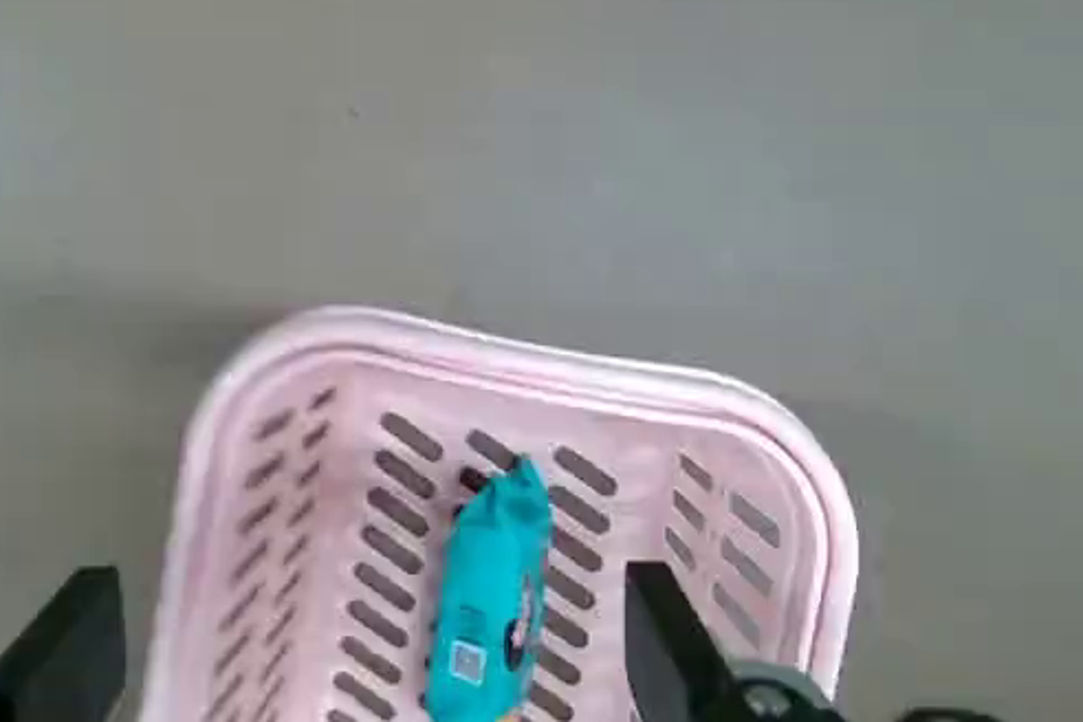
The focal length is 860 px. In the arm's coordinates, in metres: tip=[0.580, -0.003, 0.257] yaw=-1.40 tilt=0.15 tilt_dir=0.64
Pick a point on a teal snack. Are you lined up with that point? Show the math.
Teal snack: pixel (483, 615)
Where the gripper would land: (448, 394)
Error right in the image ≈ 0.016 m
Error up in the image ≈ -0.085 m
Image right, in the arm's axes = (cos(yaw), sin(yaw)) = (cos(-1.40), sin(-1.40)) = (0.170, -0.985)
Image up, in the arm's axes = (-sin(yaw), cos(yaw)) = (0.985, 0.170)
Move = error right × image right + error up × image up = 0.016 × (0.170, -0.985) + (-0.085) × (0.985, 0.170) = (-0.081, -0.030) m
Target = tip + move = (0.580, -0.003) + (-0.081, -0.030) = (0.499, -0.033) m
Length of the move = √((-0.081)² + (-0.030)²) = 0.086 m
Lined up (within 0.02 m)? 0.086 ≥ 0.02, so no
